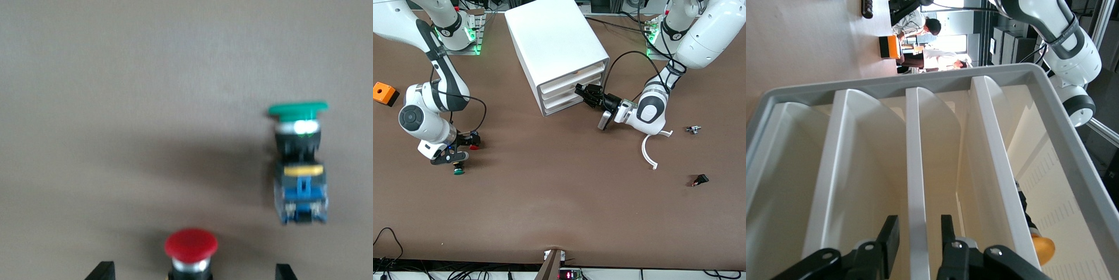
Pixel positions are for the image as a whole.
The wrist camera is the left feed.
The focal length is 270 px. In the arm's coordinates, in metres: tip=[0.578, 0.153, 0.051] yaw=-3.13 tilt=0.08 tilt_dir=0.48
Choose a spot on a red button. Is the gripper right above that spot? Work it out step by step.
Red button: at (191, 244)
Where the gripper would land: (203, 249)
Error right in the image: about -0.008 m
Error up in the image: about 0.001 m
Image right, in the arm's axes = (cos(yaw), sin(yaw)) = (cos(-3.13), sin(-3.13)) = (-1.000, -0.012)
Image up, in the arm's axes = (-sin(yaw), cos(yaw)) = (0.012, -1.000)
Move = error right * image right + error up * image up = -0.008 * (-1.000, -0.012) + 0.001 * (0.012, -1.000) = (0.008, -0.001) m
New position = tip + move = (0.578, 0.153) + (0.008, -0.001) = (0.586, 0.152) m
Length of the move = sqrt(0.008^2 + (-0.001)^2) = 0.008 m
Lined up (within 0.02 m)? 0.008 < 0.02, so yes
